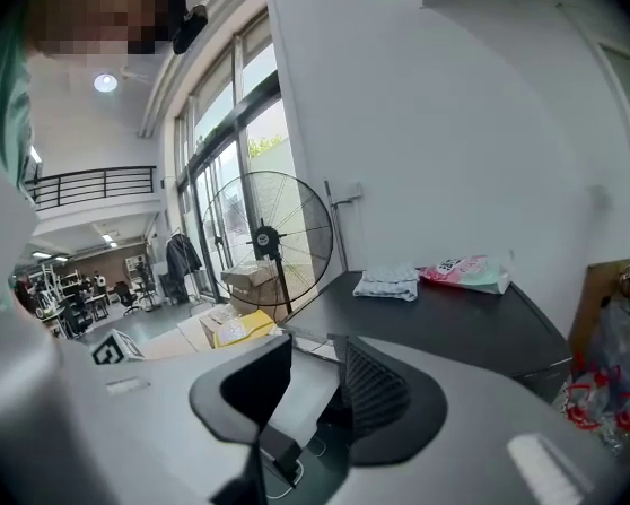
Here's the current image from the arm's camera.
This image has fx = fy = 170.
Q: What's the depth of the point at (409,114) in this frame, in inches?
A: 25.0 in
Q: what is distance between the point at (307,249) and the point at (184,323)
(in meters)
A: 2.471 m
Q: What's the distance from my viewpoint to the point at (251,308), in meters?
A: 1.335 m
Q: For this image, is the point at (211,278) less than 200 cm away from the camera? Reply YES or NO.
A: NO
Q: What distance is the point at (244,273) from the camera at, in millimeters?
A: 1290 mm
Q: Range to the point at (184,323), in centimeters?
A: 215.0 cm
